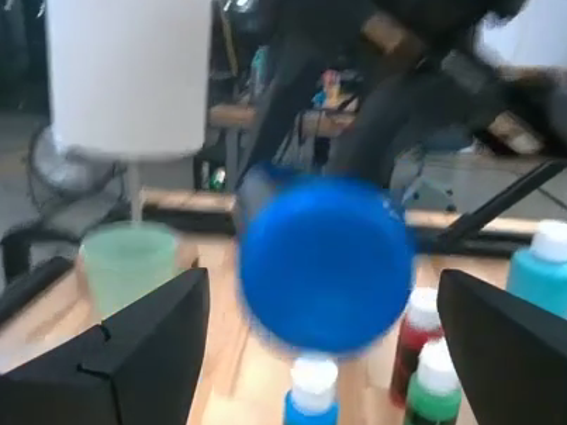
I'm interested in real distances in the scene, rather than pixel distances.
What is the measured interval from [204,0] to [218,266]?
1.054ft

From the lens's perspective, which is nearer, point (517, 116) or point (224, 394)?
point (517, 116)

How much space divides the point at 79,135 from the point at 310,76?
0.371 meters

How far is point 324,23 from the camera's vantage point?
0.485 feet

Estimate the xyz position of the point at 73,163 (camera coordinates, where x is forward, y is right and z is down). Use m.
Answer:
(3.058, -1.392, -0.323)

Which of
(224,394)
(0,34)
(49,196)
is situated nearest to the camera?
(224,394)

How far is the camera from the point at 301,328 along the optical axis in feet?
0.276

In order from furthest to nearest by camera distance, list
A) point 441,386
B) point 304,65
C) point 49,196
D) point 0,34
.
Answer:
point 0,34 > point 49,196 > point 441,386 > point 304,65

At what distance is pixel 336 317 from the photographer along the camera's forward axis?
82 millimetres

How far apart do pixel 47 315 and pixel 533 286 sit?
46.2 cm

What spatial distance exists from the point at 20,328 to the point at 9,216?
3039 millimetres

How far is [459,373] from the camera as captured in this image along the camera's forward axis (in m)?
0.096

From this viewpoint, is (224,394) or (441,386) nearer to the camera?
(441,386)

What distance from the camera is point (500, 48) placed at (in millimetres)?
4127

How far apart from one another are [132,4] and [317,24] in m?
0.328

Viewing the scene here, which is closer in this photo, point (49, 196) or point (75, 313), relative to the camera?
point (75, 313)

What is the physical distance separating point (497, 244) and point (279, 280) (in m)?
0.680

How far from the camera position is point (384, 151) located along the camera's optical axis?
0.535 feet

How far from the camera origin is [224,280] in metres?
0.570

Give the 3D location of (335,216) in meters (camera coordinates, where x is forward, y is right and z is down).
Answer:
(0.079, 0.009, 0.001)

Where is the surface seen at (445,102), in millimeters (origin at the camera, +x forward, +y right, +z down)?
(155, 56, -38)

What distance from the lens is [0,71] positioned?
4.532 m

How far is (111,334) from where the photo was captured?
7.0 cm
